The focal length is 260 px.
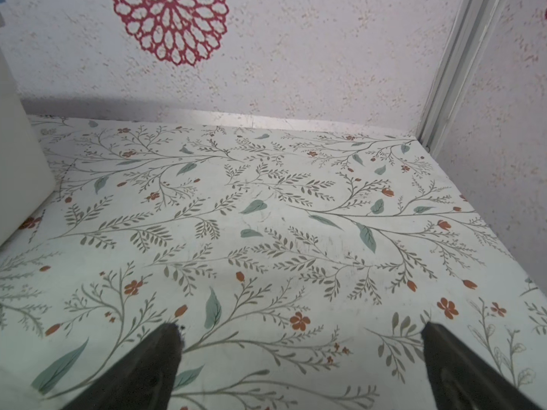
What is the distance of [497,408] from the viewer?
0.187 ft

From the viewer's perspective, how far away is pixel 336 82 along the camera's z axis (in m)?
0.441

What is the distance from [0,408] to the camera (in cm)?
17.1

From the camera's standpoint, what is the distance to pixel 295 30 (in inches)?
15.66

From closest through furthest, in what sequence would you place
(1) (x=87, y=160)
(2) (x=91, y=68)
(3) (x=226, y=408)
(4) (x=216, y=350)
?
(3) (x=226, y=408) → (4) (x=216, y=350) → (1) (x=87, y=160) → (2) (x=91, y=68)

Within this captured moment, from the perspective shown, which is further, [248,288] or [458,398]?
[248,288]

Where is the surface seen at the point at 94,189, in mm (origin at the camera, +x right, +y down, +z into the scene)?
(-204, -18, 321)

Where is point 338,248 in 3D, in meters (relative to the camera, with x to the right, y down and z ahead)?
(0.067, 0.041, 0.254)

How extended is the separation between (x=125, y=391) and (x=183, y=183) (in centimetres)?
27.6

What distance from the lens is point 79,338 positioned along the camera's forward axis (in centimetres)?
19.8

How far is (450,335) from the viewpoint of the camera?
8.0cm

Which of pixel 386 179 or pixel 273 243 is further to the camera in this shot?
pixel 386 179

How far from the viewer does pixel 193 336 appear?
0.643 feet

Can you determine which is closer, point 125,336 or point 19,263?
point 125,336

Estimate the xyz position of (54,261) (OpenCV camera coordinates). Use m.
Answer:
(-0.187, 0.045, 0.246)

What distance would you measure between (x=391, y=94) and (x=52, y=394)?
0.538 m

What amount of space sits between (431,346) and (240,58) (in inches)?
17.90

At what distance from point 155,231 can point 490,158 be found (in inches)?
17.82

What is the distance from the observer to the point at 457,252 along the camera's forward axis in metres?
0.250

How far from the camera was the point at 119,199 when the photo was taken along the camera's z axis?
12.11 inches

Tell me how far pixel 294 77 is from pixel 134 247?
0.351 metres

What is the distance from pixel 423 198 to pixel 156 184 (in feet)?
1.107

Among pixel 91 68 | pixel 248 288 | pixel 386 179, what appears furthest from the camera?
pixel 91 68
